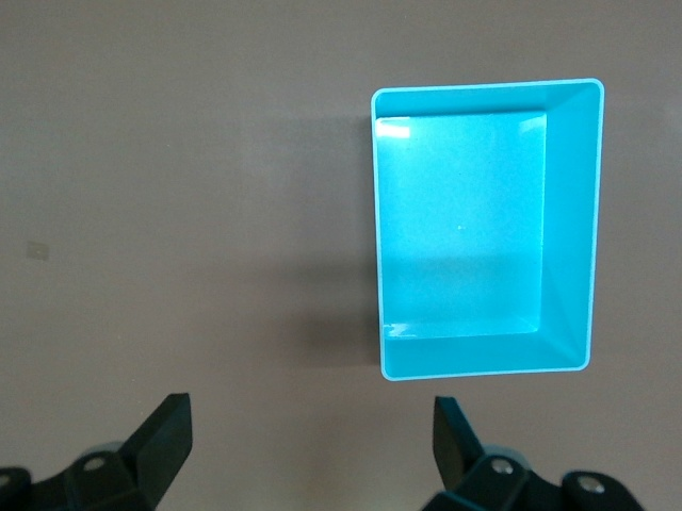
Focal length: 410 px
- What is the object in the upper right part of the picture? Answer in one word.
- Tray
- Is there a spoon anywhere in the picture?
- No, there is no spoon in the picture.
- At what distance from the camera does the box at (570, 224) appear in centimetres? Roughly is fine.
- 49 cm
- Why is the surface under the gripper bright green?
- It's not green; it's greyish-brown.
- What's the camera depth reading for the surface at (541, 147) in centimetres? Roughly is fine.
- 53 cm
